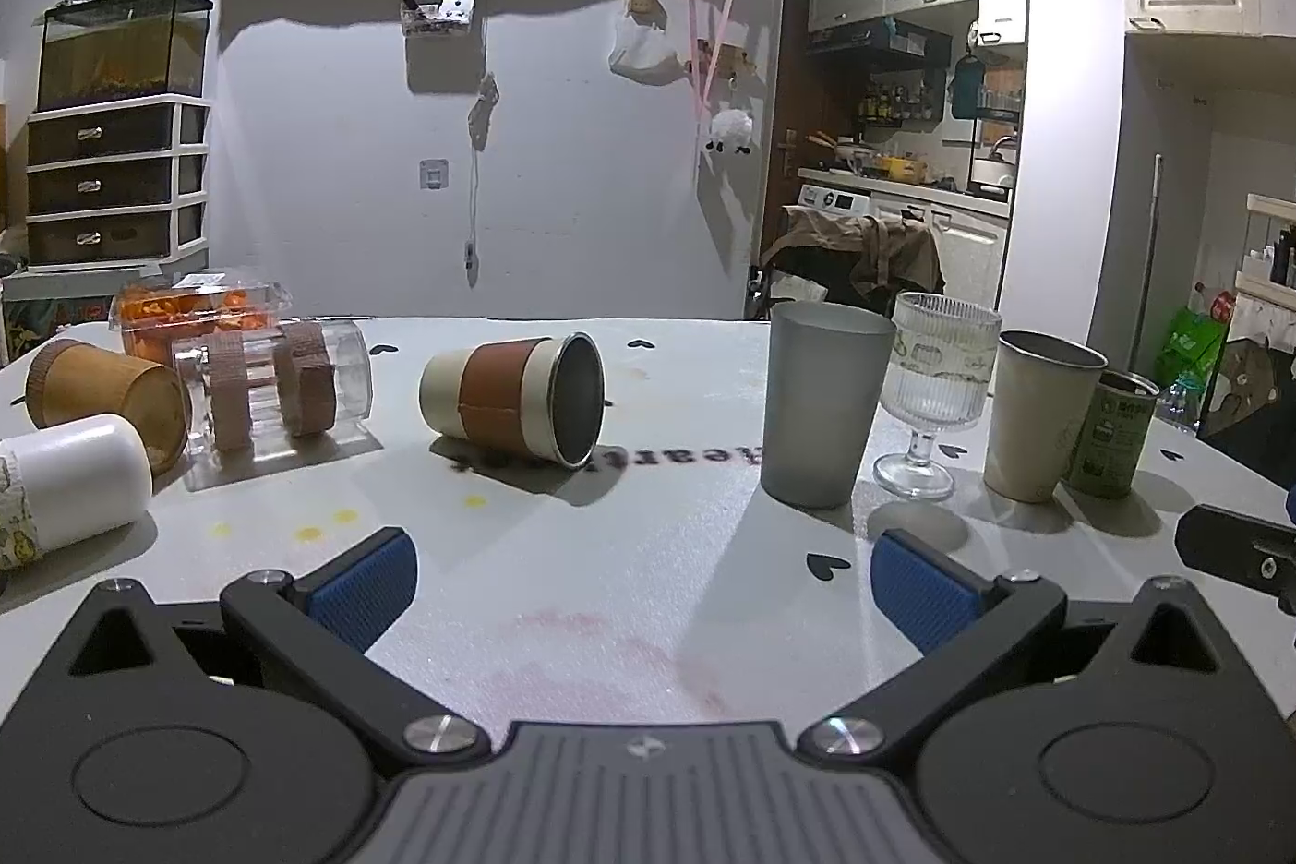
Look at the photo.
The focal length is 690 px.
Prompt: Sliding the brown-banded cup located at (515,396) toward the white cup located at (63,486)? Push it left or right, as the camera sees it?
Response: left

Prompt: Working leftmost-first in the camera view, which should be grasped before the other, the white cup located at (63,486) or the brown-banded cup located at (515,396)?
Response: the white cup

